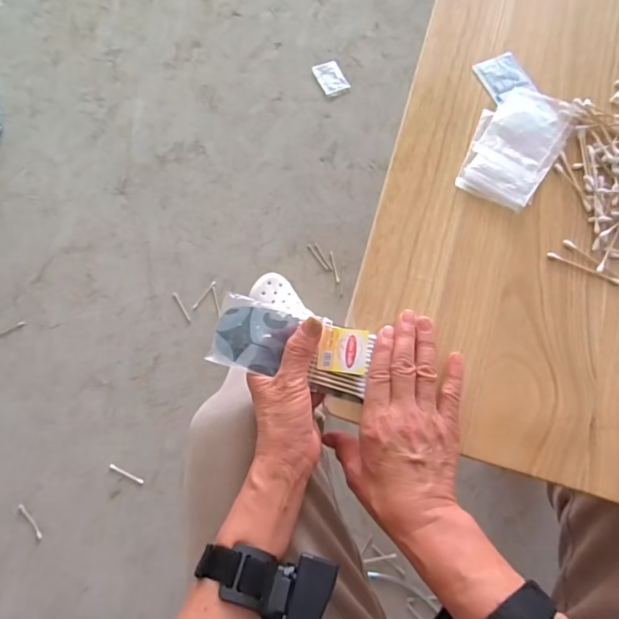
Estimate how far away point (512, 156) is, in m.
0.45
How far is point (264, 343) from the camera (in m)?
0.39
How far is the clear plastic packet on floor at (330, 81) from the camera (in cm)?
112.0
